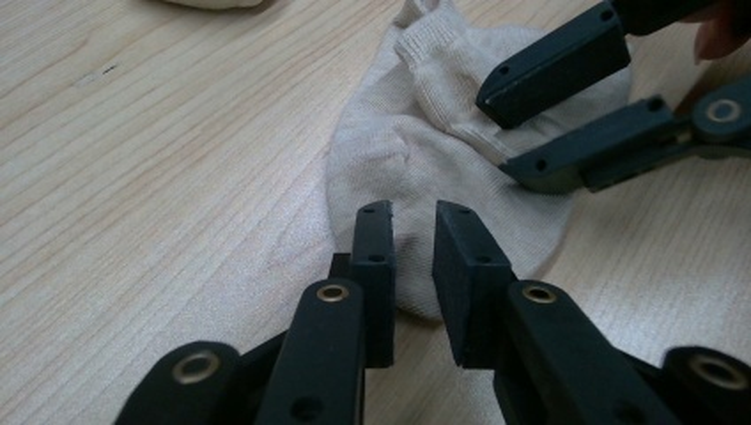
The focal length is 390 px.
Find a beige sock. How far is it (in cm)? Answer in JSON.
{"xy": [420, 149], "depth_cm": 11.4}
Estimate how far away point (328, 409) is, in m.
0.045
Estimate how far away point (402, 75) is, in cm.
13.4
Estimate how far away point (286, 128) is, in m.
0.136
